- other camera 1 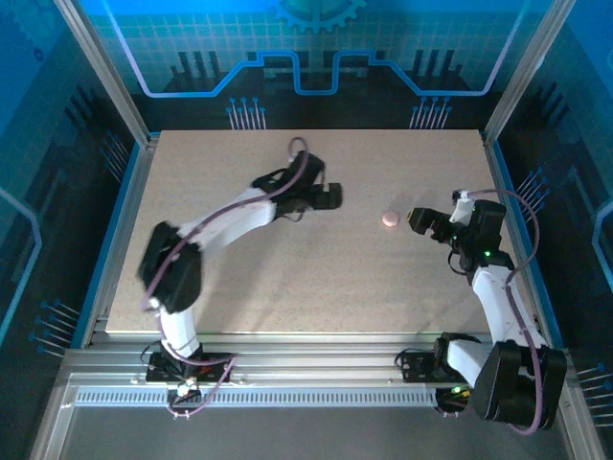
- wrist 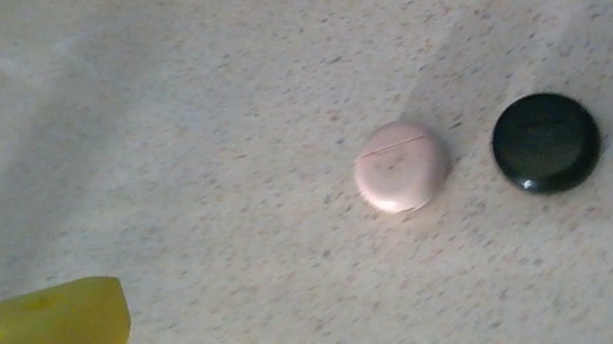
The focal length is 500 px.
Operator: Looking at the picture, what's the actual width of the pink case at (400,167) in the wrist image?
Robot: 2 inches.
